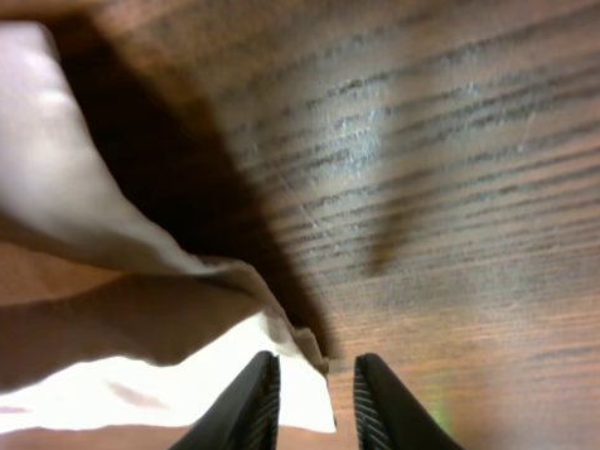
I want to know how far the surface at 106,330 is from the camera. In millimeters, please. The surface at 106,330 sits about 85 millimeters away.
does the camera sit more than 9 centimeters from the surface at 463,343 Yes
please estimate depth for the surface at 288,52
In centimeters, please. It's 6.0 centimeters away.
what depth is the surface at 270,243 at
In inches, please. 3.8 inches from the camera.
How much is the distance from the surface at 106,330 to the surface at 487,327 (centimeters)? The distance is about 9.6 centimeters.
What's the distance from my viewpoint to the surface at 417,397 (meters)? It's roughly 0.160 meters from the lens.
